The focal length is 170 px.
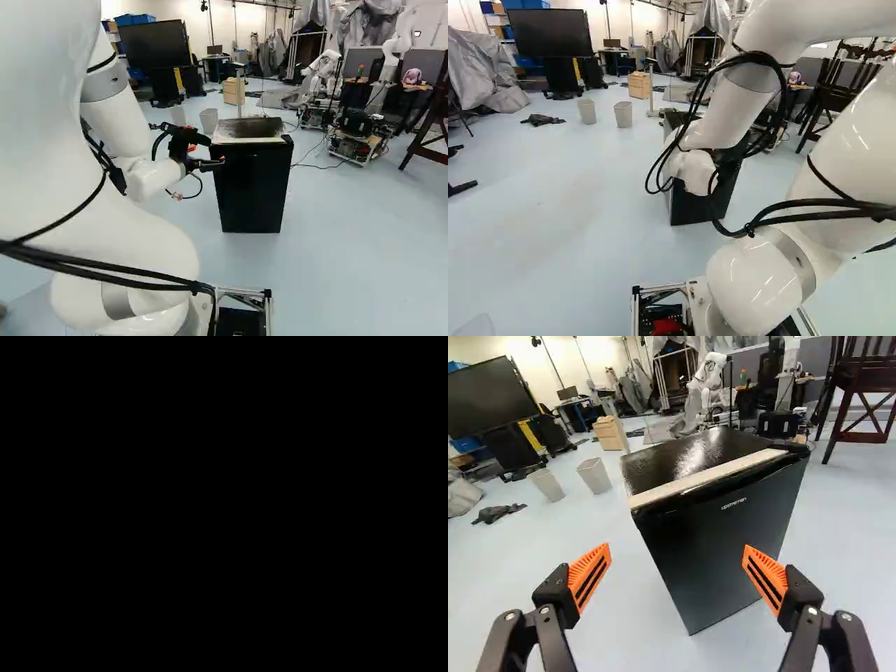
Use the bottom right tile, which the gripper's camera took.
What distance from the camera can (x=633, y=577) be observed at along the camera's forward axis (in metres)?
1.14

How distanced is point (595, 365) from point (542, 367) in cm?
178.5

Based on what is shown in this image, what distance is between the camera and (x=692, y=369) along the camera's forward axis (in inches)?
167.74

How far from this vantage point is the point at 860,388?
52.22 inches

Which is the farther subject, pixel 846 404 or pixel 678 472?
pixel 846 404

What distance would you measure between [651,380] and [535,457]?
5.17 metres

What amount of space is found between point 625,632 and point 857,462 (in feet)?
8.44

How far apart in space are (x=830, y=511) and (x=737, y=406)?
1846mm

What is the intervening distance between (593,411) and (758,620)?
7.37 m

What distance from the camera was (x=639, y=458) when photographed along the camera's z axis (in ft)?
1.95

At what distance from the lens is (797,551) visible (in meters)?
1.06

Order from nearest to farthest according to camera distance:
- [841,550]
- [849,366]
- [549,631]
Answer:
[549,631], [841,550], [849,366]

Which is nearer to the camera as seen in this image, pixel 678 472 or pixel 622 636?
pixel 678 472

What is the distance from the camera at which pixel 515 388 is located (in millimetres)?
2594

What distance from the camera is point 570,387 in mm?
4994

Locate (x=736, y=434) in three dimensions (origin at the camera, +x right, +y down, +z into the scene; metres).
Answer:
(0.209, -0.283, 0.613)

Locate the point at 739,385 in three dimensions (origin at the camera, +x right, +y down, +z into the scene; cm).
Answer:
(100.9, -211.1, 277.1)

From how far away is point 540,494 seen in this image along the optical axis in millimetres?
2581

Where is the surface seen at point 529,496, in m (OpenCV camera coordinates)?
(-2.348, -0.229, 2.580)

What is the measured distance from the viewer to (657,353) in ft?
13.19

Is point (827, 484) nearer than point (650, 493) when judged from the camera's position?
No

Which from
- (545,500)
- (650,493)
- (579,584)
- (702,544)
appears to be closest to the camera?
(579,584)

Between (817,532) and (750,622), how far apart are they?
80.0cm
